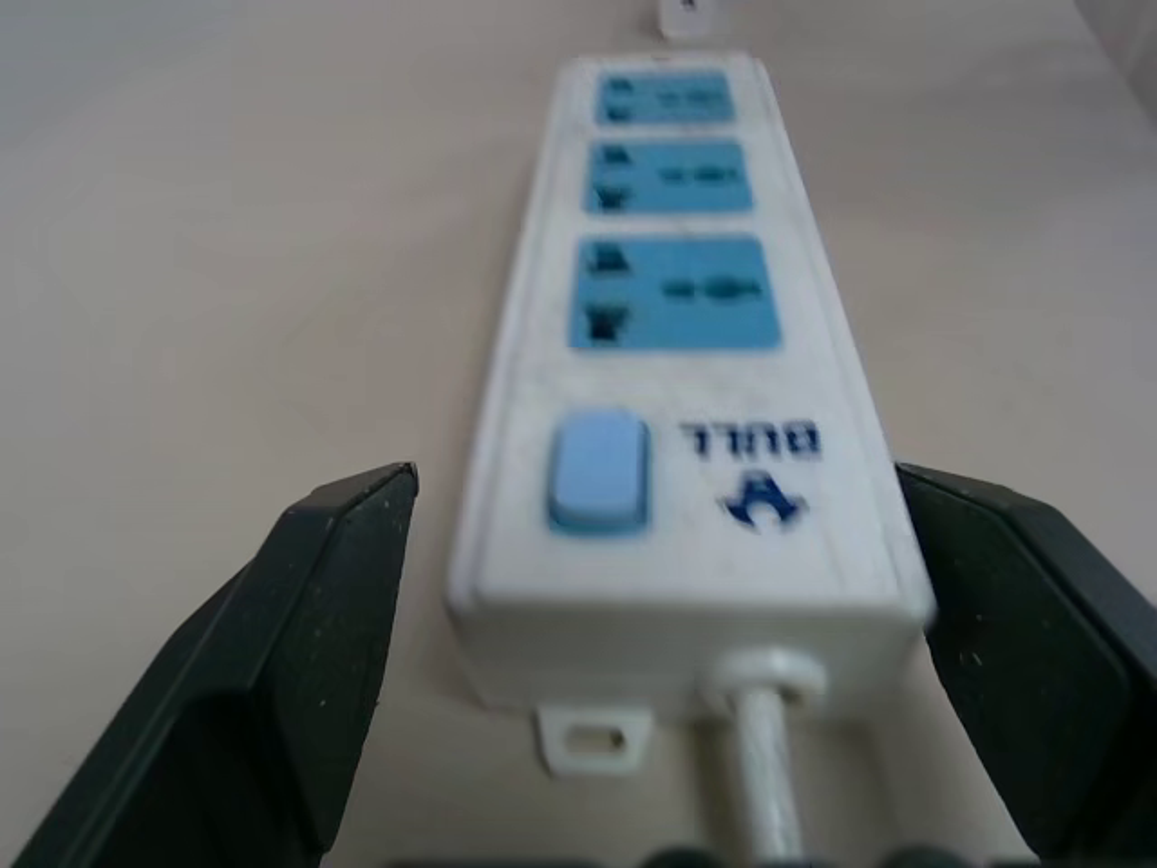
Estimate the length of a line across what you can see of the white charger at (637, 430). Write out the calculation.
Physical size ~ 5.7 cm
Opposite edges: (486, 398), (897, 487)
Apparent size = sqrt((897 - 486)**2 + (487 - 398)**2) = 421 px
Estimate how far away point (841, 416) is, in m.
0.096
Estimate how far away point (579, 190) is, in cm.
14.2
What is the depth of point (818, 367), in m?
0.103
